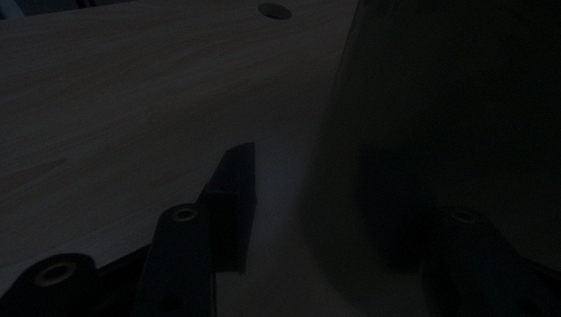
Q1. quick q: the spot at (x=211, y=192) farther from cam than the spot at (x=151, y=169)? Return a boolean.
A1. False

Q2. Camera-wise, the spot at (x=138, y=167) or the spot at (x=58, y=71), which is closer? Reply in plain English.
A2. Closer: the spot at (x=138, y=167)

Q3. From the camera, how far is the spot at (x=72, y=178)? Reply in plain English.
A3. 19.4 cm, roughly.

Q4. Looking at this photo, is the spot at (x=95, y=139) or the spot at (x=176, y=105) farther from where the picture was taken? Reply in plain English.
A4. The spot at (x=176, y=105) is further.

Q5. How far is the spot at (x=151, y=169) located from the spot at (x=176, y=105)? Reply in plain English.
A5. It's about 7.2 cm.

